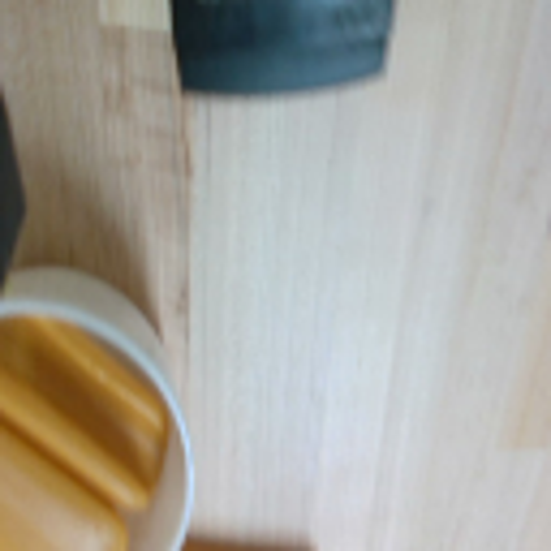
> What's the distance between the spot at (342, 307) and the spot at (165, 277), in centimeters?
8.2cm
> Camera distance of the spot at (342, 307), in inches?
9.8in
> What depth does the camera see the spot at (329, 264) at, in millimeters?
242mm
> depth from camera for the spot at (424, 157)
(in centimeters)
23.1cm
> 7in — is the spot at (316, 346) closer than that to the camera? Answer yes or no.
No
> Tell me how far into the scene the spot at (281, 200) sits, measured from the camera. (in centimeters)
23.2cm
